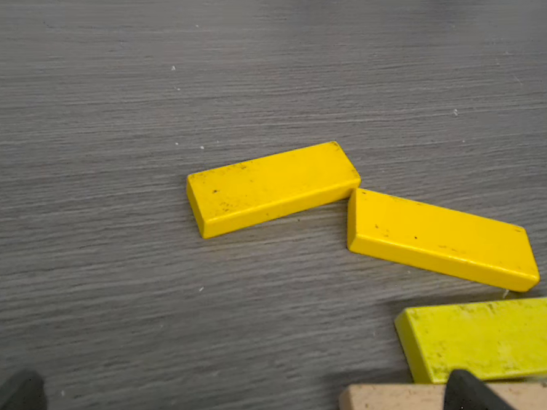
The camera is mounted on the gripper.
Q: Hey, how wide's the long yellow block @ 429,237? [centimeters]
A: 3.2 centimeters.
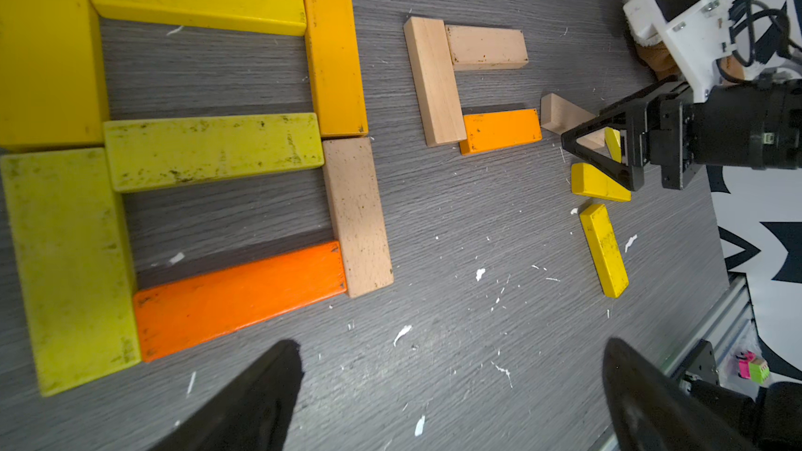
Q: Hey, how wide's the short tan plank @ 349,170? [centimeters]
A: 3.0 centimeters.
